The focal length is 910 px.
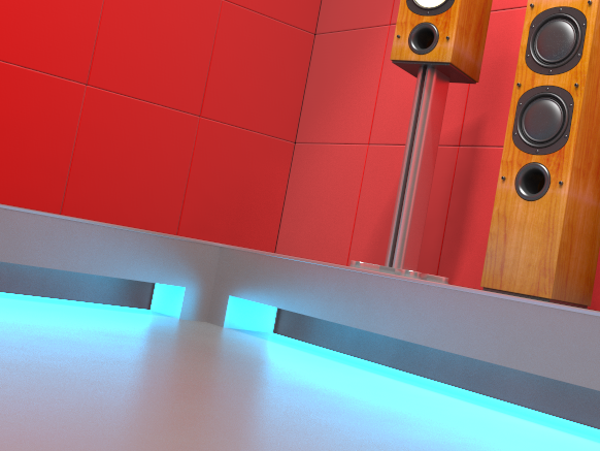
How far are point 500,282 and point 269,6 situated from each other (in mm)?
2055

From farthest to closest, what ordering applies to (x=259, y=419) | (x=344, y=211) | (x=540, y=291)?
(x=344, y=211) → (x=540, y=291) → (x=259, y=419)

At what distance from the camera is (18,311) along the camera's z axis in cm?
232

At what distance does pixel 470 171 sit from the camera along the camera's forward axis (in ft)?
10.5

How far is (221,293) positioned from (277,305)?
0.30 metres

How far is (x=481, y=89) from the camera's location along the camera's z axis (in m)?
3.23

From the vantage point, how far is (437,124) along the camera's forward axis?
9.17ft

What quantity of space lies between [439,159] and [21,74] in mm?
1546

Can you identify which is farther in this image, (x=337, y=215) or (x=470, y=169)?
(x=337, y=215)

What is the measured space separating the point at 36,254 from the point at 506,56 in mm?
1706

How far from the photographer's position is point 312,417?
1514 mm

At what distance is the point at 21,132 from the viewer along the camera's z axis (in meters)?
3.34

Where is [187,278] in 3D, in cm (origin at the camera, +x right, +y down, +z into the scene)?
(-35, 16, 288)

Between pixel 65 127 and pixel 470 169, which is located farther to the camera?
pixel 65 127

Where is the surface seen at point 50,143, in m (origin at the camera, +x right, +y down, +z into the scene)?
(-0.92, -0.30, 3.41)

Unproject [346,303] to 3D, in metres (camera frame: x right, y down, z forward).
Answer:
(0.12, 0.21, 2.42)

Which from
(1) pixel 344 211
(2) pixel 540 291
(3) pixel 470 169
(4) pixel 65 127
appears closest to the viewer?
(2) pixel 540 291

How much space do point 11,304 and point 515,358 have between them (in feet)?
4.30

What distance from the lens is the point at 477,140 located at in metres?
3.21

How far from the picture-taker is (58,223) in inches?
103

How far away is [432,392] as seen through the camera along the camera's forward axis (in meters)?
2.13

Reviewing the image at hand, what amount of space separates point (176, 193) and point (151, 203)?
0.40 ft
